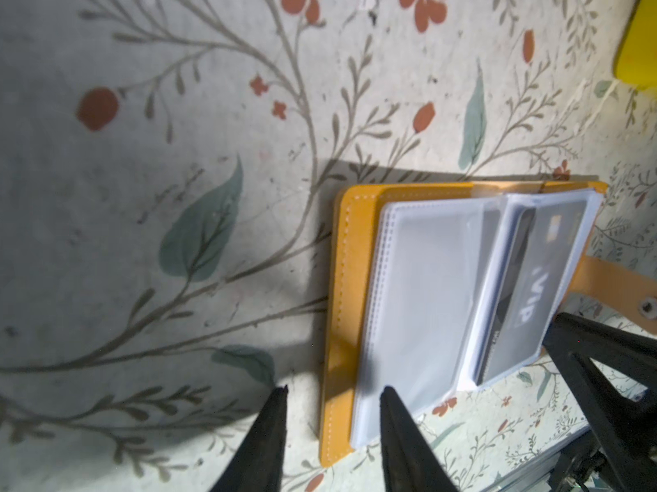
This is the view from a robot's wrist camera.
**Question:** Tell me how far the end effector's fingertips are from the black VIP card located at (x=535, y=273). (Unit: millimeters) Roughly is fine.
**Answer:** 108mm, roughly.

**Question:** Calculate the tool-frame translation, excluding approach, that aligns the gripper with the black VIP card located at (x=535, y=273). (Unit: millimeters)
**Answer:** Move 95mm to the right and 20mm up.

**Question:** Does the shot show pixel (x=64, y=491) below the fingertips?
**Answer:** Yes.

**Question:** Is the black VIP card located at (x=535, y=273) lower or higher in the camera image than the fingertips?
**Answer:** In the camera image, the black VIP card located at (x=535, y=273) appears higher than the fingertips.

